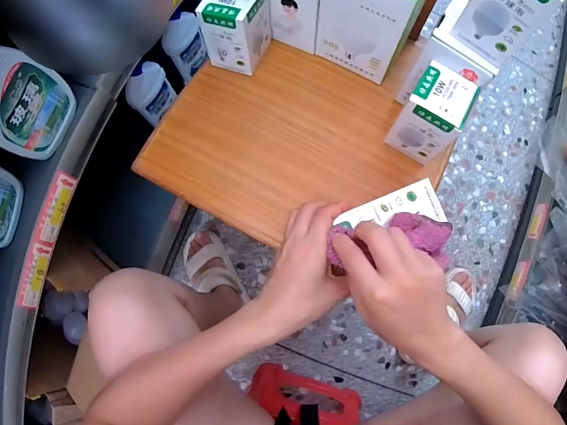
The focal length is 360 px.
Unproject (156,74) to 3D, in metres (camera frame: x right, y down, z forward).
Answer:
(-0.236, -0.242, 0.586)

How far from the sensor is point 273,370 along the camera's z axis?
2.468 feet

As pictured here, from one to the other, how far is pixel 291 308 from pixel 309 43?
332mm

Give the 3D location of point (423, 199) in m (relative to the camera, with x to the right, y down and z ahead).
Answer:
(0.143, -0.015, 0.354)

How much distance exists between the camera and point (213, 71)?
46.4 cm

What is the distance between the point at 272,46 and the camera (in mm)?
464

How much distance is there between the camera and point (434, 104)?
12.49 inches

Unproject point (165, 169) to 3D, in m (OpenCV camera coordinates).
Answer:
(-0.151, -0.055, 0.441)

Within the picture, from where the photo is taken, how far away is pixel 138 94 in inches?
22.60

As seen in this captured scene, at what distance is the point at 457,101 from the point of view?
316 mm

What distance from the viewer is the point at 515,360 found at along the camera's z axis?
13.16 inches

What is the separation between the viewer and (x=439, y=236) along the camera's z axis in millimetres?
332

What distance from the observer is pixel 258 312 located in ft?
1.062
